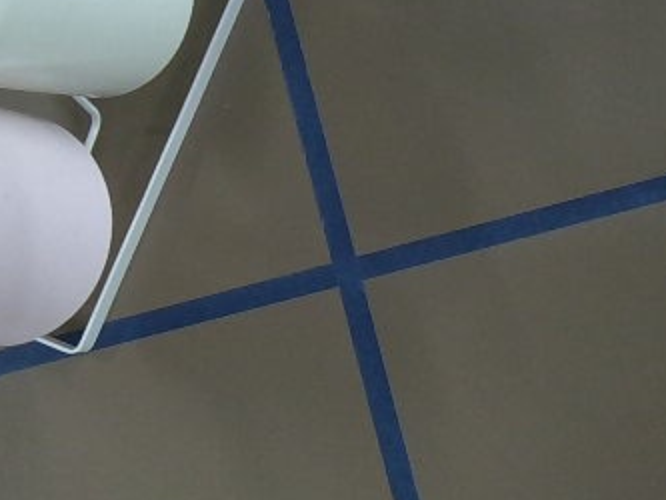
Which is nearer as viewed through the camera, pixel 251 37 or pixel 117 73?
pixel 117 73

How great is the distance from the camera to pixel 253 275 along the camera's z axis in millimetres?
377

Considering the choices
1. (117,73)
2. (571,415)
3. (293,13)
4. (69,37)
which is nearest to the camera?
(69,37)

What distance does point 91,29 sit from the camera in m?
0.265

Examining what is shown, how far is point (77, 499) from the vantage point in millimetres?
374

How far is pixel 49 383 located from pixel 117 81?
0.478 feet

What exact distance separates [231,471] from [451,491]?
3.45 inches

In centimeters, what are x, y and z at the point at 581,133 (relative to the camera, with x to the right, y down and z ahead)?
(9.9, -4.7, 37.2)

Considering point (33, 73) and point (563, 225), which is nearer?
point (33, 73)

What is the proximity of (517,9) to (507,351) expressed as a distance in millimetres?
138

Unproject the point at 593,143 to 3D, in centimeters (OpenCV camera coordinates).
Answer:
(10.4, -4.3, 37.1)

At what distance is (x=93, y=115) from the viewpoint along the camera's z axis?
0.378 metres

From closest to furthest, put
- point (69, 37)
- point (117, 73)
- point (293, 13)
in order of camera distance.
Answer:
point (69, 37), point (117, 73), point (293, 13)

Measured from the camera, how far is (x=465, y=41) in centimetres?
37.9

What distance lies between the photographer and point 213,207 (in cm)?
38.1

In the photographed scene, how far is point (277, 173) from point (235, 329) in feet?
0.215

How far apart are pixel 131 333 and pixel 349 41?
0.488 ft

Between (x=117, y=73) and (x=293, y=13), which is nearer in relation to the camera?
(x=117, y=73)

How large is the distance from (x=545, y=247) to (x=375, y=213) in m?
0.069

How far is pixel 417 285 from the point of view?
0.372 meters

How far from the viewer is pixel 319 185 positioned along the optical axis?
0.378m

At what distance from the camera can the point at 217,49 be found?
38.5 centimetres

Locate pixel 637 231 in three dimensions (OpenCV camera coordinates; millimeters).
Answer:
(120, -7, 367)
